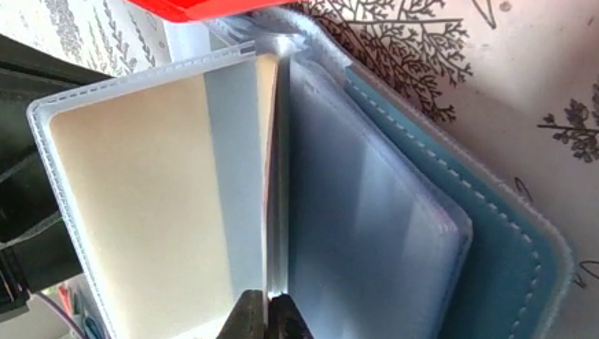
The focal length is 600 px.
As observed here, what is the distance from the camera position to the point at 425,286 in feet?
0.370

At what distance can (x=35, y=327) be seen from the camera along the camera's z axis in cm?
229.5

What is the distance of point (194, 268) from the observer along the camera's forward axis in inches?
6.41

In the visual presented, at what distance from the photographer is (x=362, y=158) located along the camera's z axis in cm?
12.4

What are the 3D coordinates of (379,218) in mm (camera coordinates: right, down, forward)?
(16, 10, 123)

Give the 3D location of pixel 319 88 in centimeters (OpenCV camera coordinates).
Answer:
(0.4, -1.8, 13.4)

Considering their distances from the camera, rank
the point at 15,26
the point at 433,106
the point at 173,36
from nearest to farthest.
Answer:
the point at 433,106
the point at 173,36
the point at 15,26

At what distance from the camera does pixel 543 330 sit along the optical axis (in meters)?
0.103

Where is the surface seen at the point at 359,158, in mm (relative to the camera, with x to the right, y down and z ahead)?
(12, -2, 126)

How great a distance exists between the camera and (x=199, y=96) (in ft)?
0.465

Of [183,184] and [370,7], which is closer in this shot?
[370,7]

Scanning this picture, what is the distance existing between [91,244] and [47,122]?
0.112ft

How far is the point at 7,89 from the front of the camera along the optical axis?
0.181 m

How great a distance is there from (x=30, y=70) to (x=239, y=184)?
0.290 feet

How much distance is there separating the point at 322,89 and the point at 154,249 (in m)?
0.062

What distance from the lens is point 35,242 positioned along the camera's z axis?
0.472m

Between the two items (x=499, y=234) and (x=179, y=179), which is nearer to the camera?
(x=499, y=234)

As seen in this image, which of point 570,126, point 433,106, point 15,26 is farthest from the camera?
point 15,26

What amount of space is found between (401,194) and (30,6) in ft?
1.149

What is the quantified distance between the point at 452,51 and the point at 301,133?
1.90 inches

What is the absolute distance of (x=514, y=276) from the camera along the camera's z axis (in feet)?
0.335

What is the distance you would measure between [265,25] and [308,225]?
0.168ft
